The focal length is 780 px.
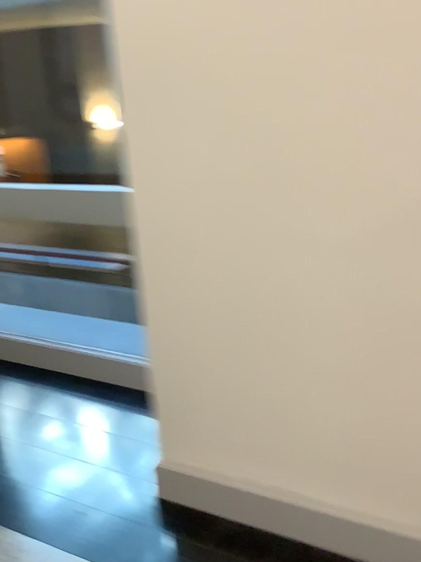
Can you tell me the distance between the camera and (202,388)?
233 centimetres

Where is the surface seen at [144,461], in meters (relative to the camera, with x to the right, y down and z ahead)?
(-0.23, 0.63, 2.73)

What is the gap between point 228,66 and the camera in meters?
1.97

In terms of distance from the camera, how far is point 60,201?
271cm

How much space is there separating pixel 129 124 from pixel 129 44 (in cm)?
23

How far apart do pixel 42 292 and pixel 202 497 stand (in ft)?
6.50

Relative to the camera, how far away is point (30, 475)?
2.70 metres

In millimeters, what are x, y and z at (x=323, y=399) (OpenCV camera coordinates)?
(300, 315, 2120)

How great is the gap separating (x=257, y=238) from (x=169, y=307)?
39 centimetres

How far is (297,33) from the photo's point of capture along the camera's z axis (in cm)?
185

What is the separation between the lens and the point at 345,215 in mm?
1925

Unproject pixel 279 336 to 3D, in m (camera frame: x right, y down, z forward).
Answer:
(0.19, 0.15, 2.13)

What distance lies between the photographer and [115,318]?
154 inches

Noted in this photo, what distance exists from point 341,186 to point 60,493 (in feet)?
4.62

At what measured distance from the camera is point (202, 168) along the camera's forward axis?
2.10 metres

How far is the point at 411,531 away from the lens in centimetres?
209
